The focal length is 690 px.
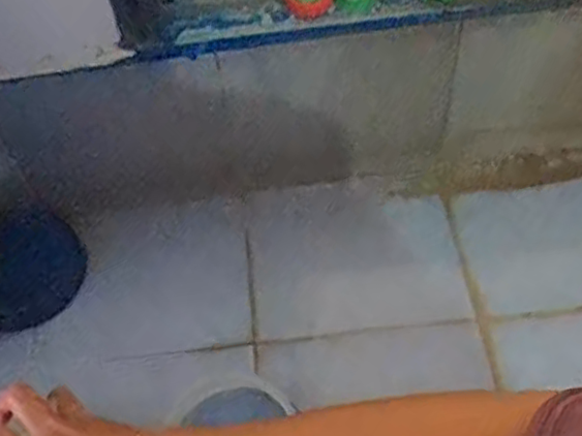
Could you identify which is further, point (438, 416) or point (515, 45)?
point (515, 45)

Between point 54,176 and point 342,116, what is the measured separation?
26.6 cm

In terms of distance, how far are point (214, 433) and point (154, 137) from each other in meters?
0.272

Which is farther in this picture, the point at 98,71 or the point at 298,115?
the point at 298,115

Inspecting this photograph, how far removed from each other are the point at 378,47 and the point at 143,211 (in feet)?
0.865

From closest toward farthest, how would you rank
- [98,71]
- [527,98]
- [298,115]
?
[98,71] → [298,115] → [527,98]

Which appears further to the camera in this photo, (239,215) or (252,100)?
(239,215)

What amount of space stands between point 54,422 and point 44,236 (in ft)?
0.667

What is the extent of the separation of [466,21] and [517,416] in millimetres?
318

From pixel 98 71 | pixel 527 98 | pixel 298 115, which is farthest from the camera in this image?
pixel 527 98

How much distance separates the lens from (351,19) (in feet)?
1.800

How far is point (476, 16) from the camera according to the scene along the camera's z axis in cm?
55.9

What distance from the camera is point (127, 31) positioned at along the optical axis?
541 mm

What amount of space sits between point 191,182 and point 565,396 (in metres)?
0.387

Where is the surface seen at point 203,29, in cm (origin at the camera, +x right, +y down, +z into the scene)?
(-7.1, -15.2, 55.4)

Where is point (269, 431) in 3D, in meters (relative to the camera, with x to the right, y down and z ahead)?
(-0.014, 0.138, 0.451)

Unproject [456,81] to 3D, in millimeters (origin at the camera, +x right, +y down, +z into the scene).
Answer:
(150, -124, 628)

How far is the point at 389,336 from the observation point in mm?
616

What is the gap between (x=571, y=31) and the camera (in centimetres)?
60.5

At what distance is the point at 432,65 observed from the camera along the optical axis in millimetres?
603

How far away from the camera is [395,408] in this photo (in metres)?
0.437

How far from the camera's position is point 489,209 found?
0.711m

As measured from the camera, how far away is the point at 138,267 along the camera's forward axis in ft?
2.162
